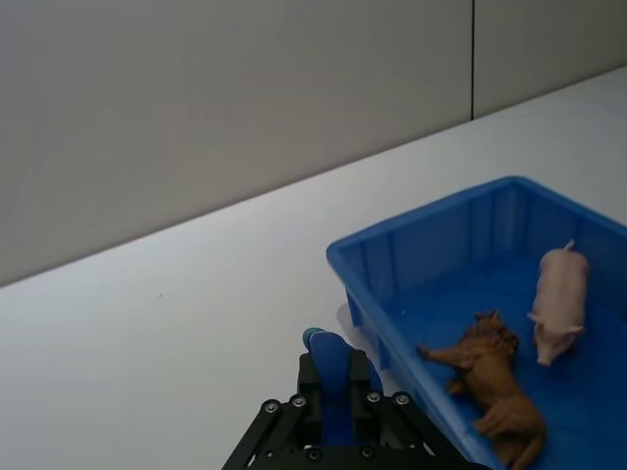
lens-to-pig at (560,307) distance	9.4 in
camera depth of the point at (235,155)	19.9 in
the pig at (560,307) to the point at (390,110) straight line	15.4 in
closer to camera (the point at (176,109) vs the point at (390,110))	the point at (176,109)
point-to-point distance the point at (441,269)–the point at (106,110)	15.0 in
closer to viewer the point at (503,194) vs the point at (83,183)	the point at (503,194)
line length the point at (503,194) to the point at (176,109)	14.0 in
